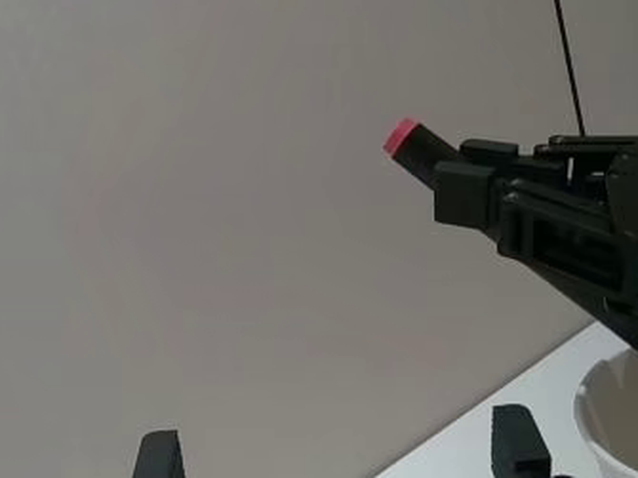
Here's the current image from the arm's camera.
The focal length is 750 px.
Prompt: At what distance from the camera does pixel 103,242 appear?
Response: About 315 millimetres.

Prompt: What's the depth to pixel 398,404?
Response: About 421 millimetres.

Prompt: Guess how far pixel 414,40 is from the lens.
Response: About 381 millimetres.

Prompt: At what distance from the camera does pixel 252,46 appear?
Response: About 333 millimetres.

Prompt: Say which is nearer to the lens: pixel 557,48 or pixel 179,223.
Response: Pixel 179,223.

Prompt: Camera-to-pixel 128,147 range?
Response: About 312 millimetres.

